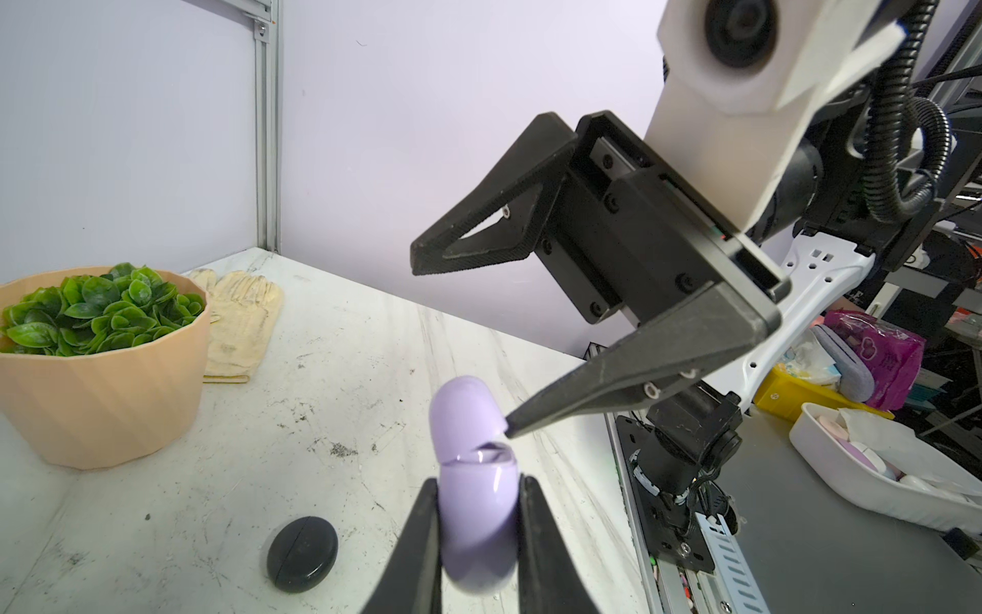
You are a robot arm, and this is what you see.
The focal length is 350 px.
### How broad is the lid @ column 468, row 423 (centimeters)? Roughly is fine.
Roughly 2 cm.

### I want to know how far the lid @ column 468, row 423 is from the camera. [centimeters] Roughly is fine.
The camera is 9 cm from the lid @ column 468, row 423.

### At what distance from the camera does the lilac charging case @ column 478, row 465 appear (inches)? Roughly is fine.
3 in from the camera.

